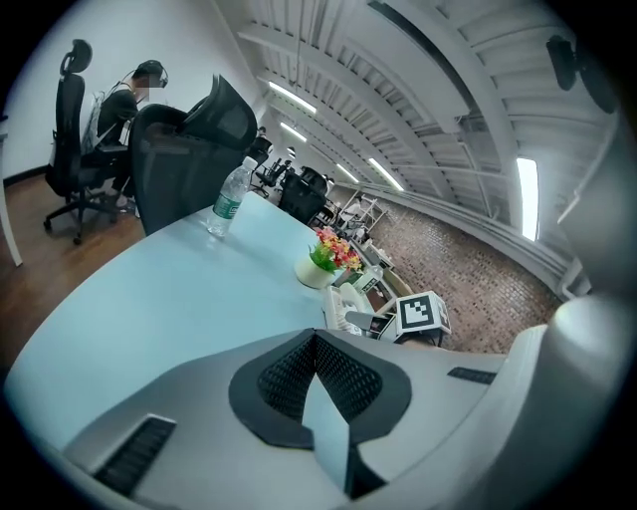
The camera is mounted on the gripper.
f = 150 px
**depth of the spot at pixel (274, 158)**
423.7cm, roughly.

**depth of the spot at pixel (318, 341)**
9.5cm, roughly.

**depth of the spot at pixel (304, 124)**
374.9cm, roughly.

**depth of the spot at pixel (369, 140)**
330.5cm, roughly.

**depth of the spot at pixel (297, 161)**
444.4cm, roughly.

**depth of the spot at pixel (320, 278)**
46.8cm, roughly.

